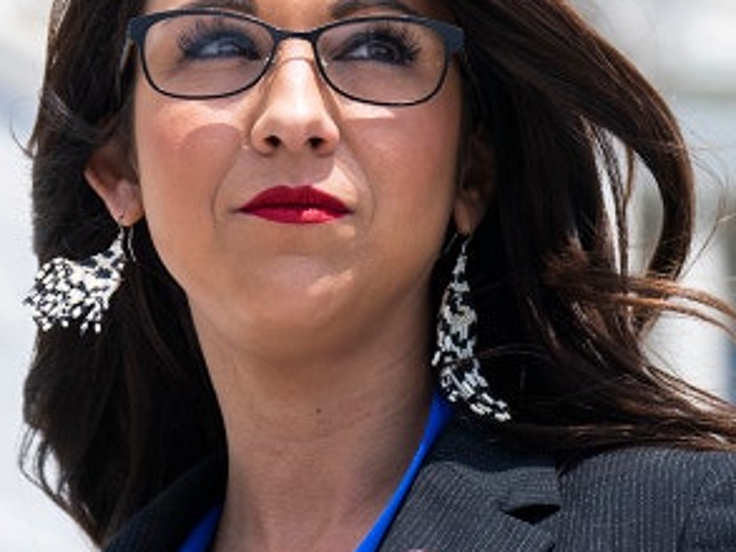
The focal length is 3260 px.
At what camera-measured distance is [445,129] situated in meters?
3.18

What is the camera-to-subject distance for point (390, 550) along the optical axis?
305cm

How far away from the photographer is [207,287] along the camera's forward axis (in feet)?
10.4

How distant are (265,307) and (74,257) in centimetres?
55

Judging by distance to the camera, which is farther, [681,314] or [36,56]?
[36,56]

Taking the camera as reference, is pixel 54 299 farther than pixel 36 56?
No

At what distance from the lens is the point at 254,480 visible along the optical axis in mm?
3341

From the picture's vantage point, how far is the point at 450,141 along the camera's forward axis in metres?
3.20

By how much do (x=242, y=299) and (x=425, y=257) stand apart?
0.62 ft

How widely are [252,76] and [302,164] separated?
112 mm

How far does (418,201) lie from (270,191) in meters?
0.16

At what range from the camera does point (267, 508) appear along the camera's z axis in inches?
131

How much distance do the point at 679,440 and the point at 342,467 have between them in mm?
403

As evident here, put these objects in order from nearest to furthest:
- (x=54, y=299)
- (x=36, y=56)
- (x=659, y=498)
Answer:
(x=659, y=498) < (x=54, y=299) < (x=36, y=56)

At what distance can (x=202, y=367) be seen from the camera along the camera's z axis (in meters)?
3.61

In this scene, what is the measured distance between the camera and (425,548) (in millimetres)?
3037

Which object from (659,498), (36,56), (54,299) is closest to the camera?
(659,498)

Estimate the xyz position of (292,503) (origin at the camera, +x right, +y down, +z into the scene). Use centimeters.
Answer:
(-8, 23, 330)

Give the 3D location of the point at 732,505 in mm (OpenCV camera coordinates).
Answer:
(322, 203, 2879)

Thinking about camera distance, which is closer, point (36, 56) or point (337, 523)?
point (337, 523)

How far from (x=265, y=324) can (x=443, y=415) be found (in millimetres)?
218

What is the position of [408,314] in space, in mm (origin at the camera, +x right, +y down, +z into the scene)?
(40, 39, 3283)

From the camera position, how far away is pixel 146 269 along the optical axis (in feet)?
11.8
